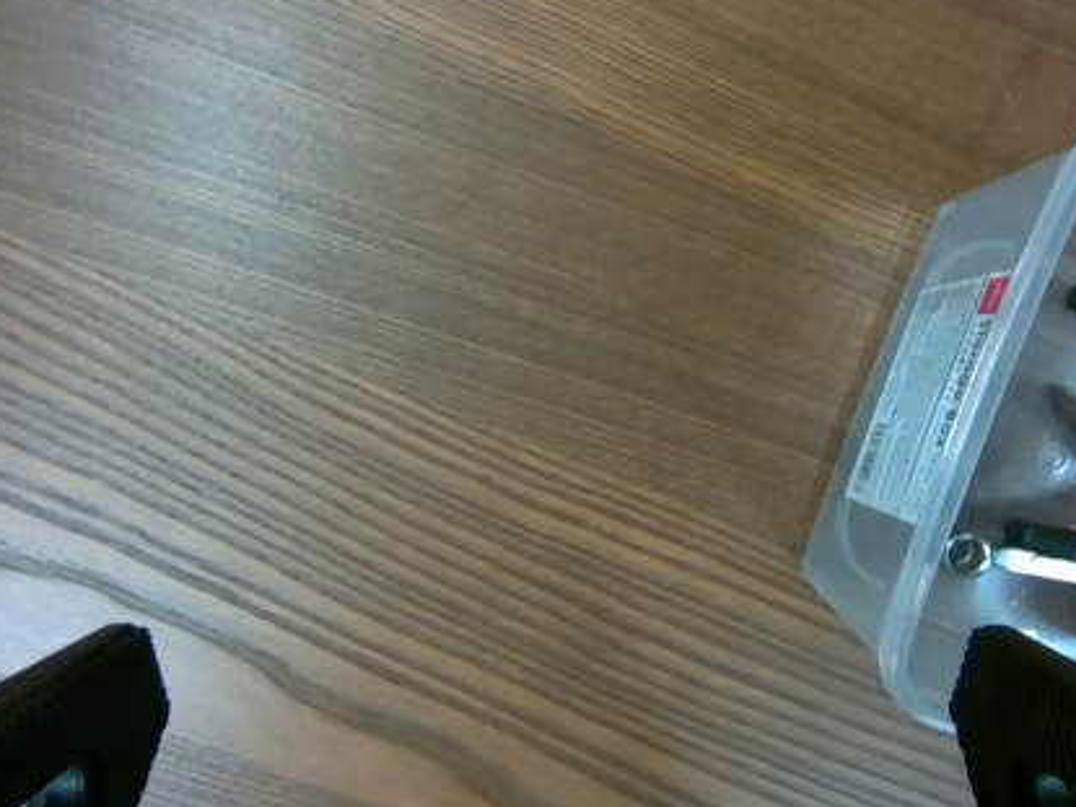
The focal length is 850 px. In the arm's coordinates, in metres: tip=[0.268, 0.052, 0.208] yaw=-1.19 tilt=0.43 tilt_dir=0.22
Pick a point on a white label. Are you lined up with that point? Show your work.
White label: pixel (955, 312)
Where the gripper would land: (519, 442)
Error right in the picture ≈ 0.136 m
Error up in the picture ≈ 0.048 m
Picture right, in the arm's axes = (cos(yaw), sin(yaw)) = (cos(-1.19), sin(-1.19)) = (0.372, -0.928)
Picture up, in the arm's axes = (-sin(yaw), cos(yaw)) = (0.928, 0.372)
Move = error right · picture right + error up · picture up = 0.136 · (0.372, -0.928) + 0.048 · (0.928, 0.372) = (0.095, -0.108) m
New position = tip + move = (0.268, 0.052) + (0.095, -0.108) = (0.363, -0.056) m
Distance to move = √(0.095² + (-0.108)²) = 0.144 m
Lined up (within 0.02 m)? 0.144 ≥ 0.02, so no
